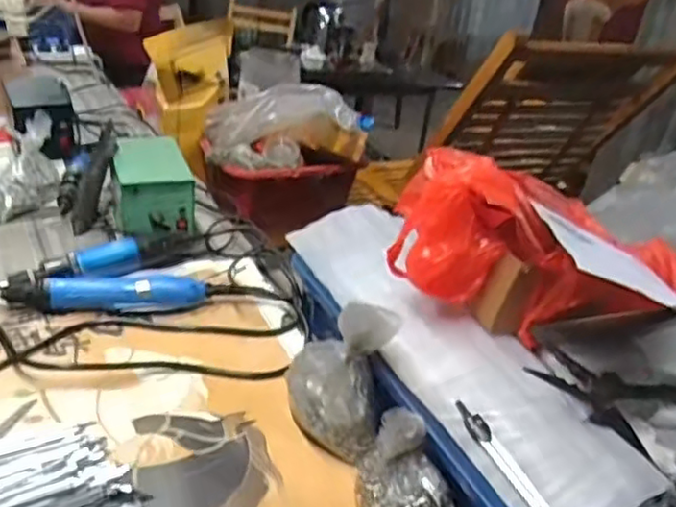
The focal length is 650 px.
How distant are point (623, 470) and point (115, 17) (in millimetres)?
2310

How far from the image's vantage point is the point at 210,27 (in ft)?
3.886

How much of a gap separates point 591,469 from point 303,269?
344mm

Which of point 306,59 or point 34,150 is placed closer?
point 34,150

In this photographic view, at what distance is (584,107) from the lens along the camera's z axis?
159.1 cm

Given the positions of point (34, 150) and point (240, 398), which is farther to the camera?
point (34, 150)

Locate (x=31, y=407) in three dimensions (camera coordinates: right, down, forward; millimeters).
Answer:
(-268, 135, 551)

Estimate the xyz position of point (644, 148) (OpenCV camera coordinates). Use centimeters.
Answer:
(77.4, -26.6, 169.4)

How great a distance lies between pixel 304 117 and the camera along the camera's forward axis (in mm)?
1119

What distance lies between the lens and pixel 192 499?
1.631 feet

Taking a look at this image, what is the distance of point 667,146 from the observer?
5.433 ft

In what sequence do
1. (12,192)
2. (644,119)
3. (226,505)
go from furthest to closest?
(644,119)
(12,192)
(226,505)

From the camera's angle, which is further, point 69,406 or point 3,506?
point 69,406

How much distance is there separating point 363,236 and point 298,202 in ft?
1.668

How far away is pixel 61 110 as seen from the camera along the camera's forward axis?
3.469ft

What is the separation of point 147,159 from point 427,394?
0.512m

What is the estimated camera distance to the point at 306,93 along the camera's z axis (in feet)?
3.688

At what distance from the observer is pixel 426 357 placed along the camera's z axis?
55.0cm

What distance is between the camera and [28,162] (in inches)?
35.23

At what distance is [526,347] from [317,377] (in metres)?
0.182

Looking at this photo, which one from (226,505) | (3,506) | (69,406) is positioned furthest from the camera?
(69,406)

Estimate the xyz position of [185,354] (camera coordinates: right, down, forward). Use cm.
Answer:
(-15.4, 10.2, 64.7)

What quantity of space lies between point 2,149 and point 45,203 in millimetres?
261
